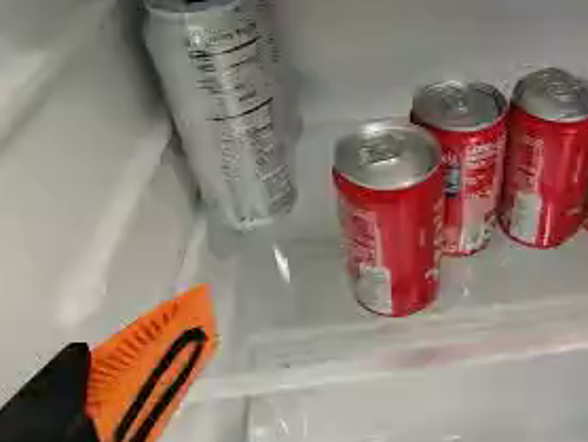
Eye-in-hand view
Depth-wise, point column 138, row 24 or point column 180, row 303: which comes first?
point column 180, row 303

Point column 443, row 102 from point column 309, row 32, distance (mm)? Roughly is fine.
189 mm

Of point column 419, row 176 and point column 584, row 426, which has the smaller depth?
point column 419, row 176

Going by depth from the camera, is point column 553, row 144 the nearer one relative to point column 309, row 32? Return a boolean.
true

From where this photo was taken, how far away is point column 443, row 102 (mm)? Roughly is fine.
273 mm

dist point column 553, row 144 to point column 138, row 24 (mm)? Roughly is fine.
251 mm

If you stretched a string from point column 419, row 176 straight to point column 180, row 303, how long would it be (mm)? Roughly is fine.
120 mm

